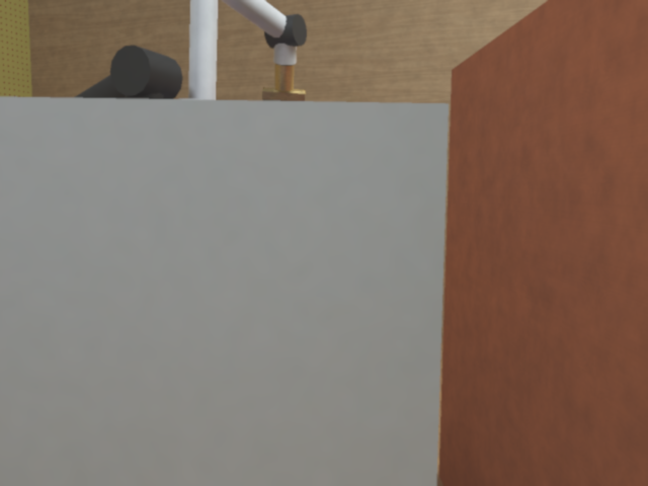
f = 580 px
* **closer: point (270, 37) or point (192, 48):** point (192, 48)
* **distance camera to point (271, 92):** 142 cm
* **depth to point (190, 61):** 116 cm
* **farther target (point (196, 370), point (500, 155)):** point (500, 155)
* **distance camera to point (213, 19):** 116 cm
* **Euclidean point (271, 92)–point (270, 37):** 13 cm
